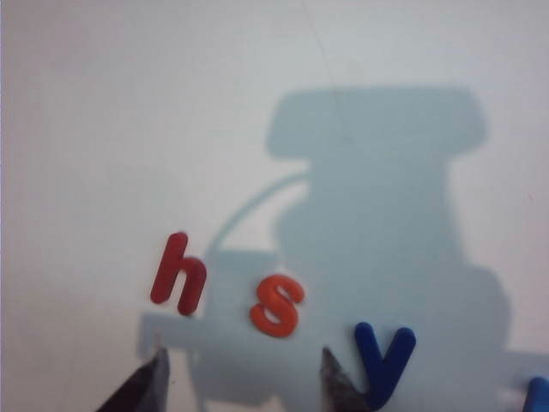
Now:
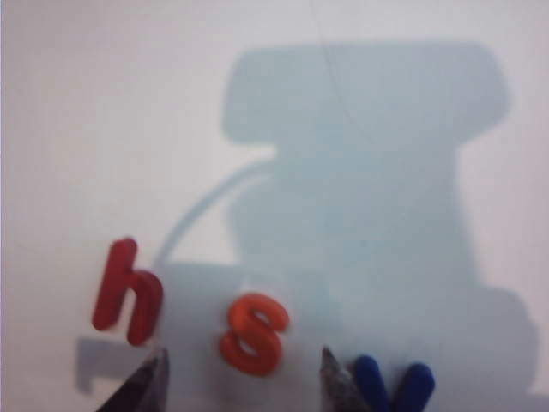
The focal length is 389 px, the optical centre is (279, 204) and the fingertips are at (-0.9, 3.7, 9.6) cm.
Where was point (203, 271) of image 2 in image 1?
[239, 258]
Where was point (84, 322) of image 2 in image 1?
[145, 297]
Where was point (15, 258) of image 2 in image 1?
[90, 249]
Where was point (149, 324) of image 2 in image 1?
[195, 299]
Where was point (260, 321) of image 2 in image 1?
[282, 296]
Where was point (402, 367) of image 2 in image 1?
[392, 330]
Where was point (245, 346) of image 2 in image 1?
[270, 315]
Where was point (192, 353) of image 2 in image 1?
[229, 321]
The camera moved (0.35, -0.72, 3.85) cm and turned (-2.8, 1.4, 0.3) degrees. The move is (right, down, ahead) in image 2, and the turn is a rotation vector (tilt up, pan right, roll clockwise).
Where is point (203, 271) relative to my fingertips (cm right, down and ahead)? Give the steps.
Same point in image 1: (239, 258)
Lens distortion: small
With the camera's turn undone = (239, 258) rotated by (2.8, -1.4, -0.3) degrees = (230, 239)
Disparity in y = 239 - 271 = -32 px
Pixels from centre = 239 - 204 = 35 px
Depth = (focal length * move down - pixels from centre * move ahead) / disparity = (389 * (-0.72) - 35 * 3.85) / (-32) = (-280.08 - 134.75) / (-32) = -414.83 / (-32) = 13.0 cm
Right of the camera = (x - centre x) * depth / focal length = (203 - 279) * 13.0 / 389 = -2.5 cm
Down from the camera = (y - centre y) * depth / focal length = (271 - 204) * 13.0 / 389 = 2.2 cm
Offset = (right, down, depth) - fingertips = (-2.5, 2.2, 13.0) - (-0.9, 3.7, 9.6) = (-1.6, -1.5, 3.4) cm
Between the fingers? no
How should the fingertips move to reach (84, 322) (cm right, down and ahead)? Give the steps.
Same point in image 1: (145, 297)
Lens distortion: small
With the camera's turn undone = (145, 297) rotated by (2.8, -1.4, -0.3) degrees = (136, 279)
Disparity in x = 136 - 84 = 52 px
Pixels from centre = 136 - 279 = -143 px
Depth = (focal length * move right - pixels from centre * move ahead) / disparity = (389 * 0.35 - (-143) * 3.85) / 52 = (136.15 - (-550.55)) / 52 = 686.7 / 52 = 13.2 cm
Right of the camera = (x - centre x) * depth / focal length = (84 - 279) * 13.2 / 389 = -6.6 cm
Down from the camera = (y - centre y) * depth / focal length = (322 - 204) * 13.2 / 389 = 4.0 cm
Offset = (right, down, depth) - fingertips = (-6.6, 4.0, 13.2) - (-0.9, 3.7, 9.6) = (-5.7, 0.3, 3.6) cm
Between the fingers? no
